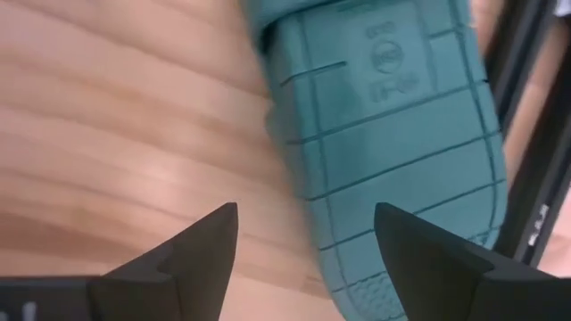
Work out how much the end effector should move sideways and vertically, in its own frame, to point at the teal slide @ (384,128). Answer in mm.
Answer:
Shift 34 millimetres right and 24 millimetres up.
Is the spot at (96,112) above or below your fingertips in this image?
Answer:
In the image, the spot at (96,112) is above the fingertips.
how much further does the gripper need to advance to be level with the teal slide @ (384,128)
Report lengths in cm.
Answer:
Around 3.1 centimetres to go.
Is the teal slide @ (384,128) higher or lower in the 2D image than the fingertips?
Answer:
In the 2D image, the teal slide @ (384,128) appears higher than the fingertips.
